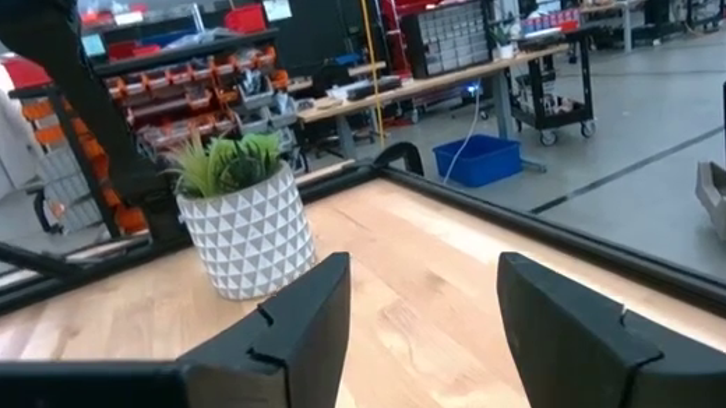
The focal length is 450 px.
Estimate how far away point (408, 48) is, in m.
2.580
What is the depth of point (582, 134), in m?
3.279
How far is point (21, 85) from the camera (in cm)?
213.9
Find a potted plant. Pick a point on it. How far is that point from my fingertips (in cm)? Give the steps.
Where the fingertips would meet: at (422, 268), depth ≈ 10.9 cm
Potted plant: at (235, 185), depth ≈ 48.0 cm
Forward = object depth − fingertip depth = 48.0 − 10.9 = 37.1 cm
Right of the fingertips ≈ -16.4 cm
Down from the fingertips ≈ -2.5 cm
Distance = √(forward² + right² + down²) = √(37.1² + (-16.4)² + (-2.5)²) = 40.6 cm
